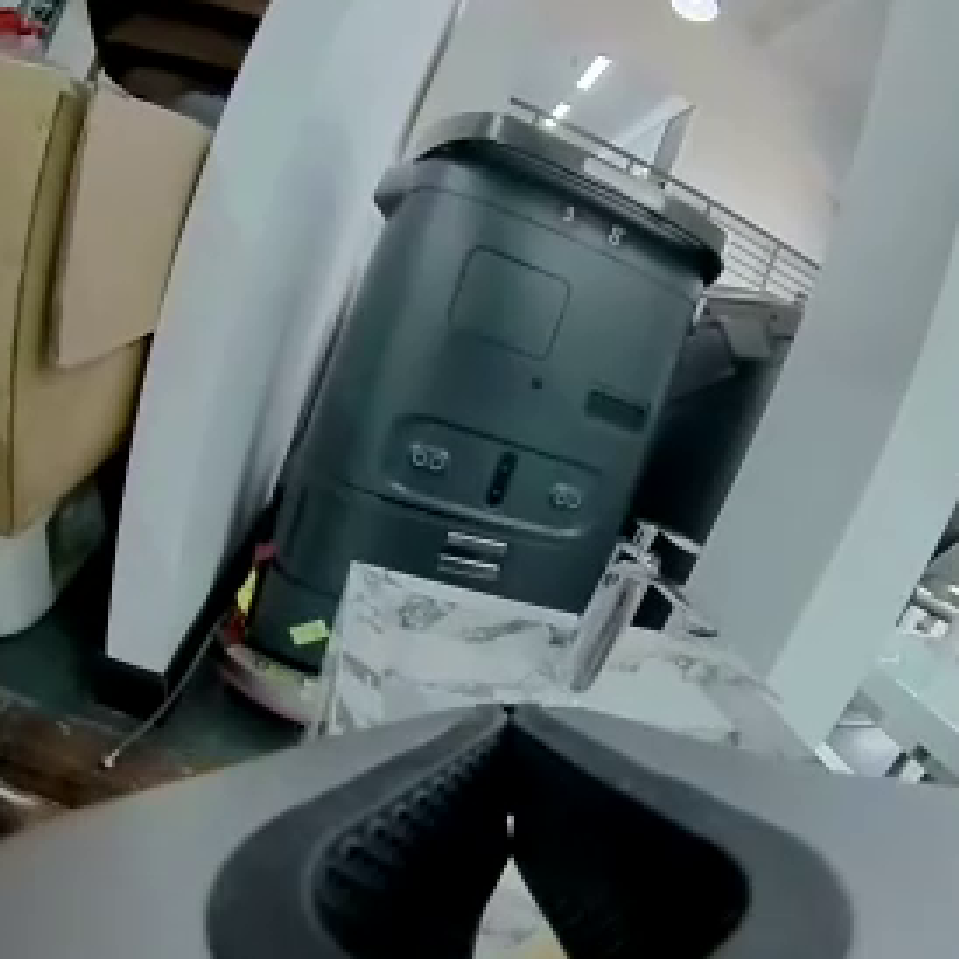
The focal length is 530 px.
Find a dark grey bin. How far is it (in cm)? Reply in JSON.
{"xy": [509, 383], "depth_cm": 76.8}
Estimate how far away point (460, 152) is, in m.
0.681
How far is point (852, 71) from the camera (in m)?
4.179
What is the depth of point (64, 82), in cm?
30.4
